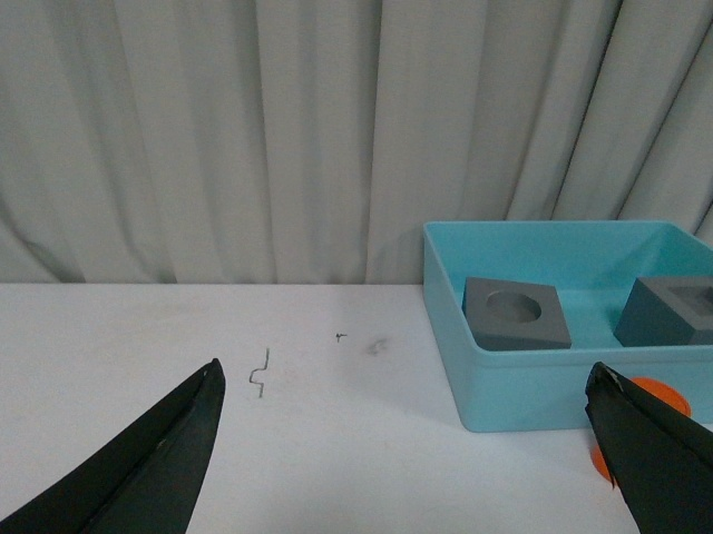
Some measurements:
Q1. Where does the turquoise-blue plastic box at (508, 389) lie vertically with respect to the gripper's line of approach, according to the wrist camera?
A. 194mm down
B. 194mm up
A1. A

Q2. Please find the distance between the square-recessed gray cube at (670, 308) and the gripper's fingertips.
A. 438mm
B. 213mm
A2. A

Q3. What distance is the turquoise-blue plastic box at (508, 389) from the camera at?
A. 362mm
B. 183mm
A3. A

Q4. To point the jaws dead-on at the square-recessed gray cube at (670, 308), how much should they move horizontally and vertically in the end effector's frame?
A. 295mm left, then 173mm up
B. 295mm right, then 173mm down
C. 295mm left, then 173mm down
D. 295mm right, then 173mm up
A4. B

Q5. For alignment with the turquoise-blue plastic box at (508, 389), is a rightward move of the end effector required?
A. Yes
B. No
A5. A

